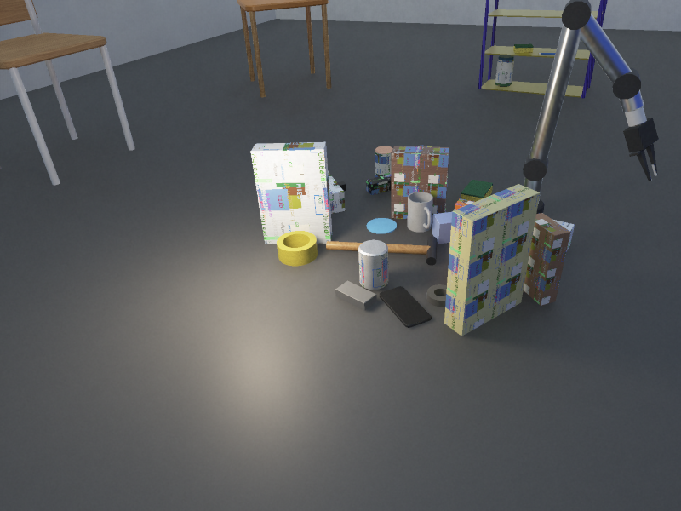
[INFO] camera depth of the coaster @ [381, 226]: 1.58m
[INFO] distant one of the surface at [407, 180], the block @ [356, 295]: the surface at [407, 180]
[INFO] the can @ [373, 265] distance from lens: 1.27m
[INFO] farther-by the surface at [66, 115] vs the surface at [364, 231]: 0.79m
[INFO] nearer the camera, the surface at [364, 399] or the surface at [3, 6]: the surface at [364, 399]
